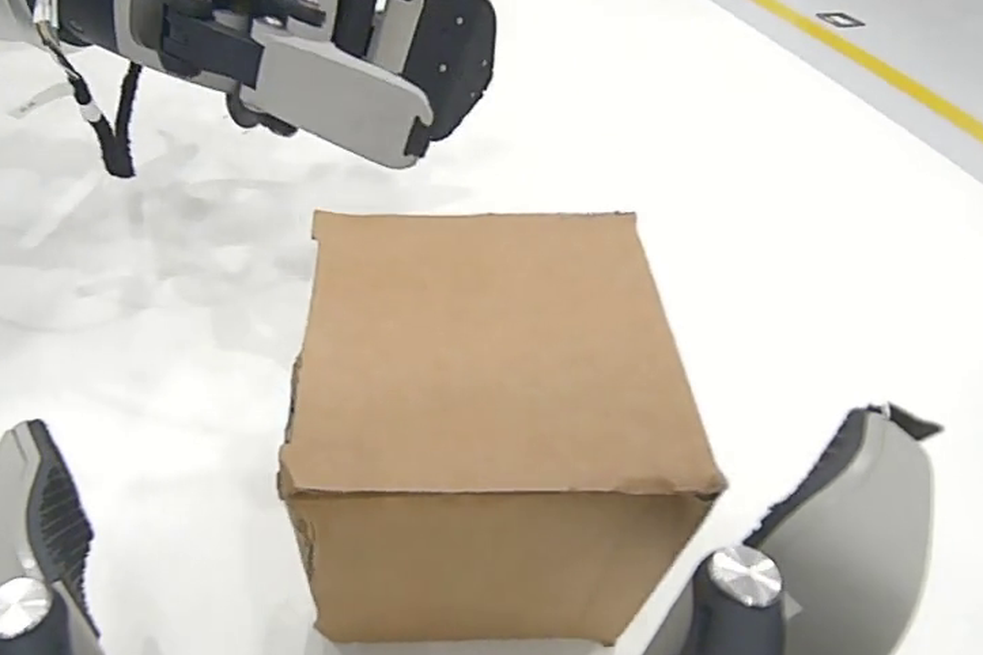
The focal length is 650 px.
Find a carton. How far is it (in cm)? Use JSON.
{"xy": [498, 345], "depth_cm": 13.7}
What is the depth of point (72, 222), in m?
0.310
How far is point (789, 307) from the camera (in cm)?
25.2
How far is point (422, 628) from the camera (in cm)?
16.8
